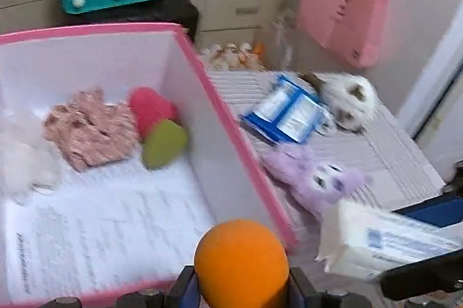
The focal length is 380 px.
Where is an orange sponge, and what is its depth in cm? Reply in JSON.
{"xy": [240, 260], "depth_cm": 13.6}
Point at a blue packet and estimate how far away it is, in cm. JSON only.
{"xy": [290, 111], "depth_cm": 47.8}
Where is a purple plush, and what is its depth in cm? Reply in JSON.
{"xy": [318, 184], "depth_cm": 38.3}
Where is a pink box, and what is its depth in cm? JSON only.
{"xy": [141, 224], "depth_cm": 33.2}
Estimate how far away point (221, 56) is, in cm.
133.4
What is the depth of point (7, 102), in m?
0.355
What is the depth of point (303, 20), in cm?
113.7
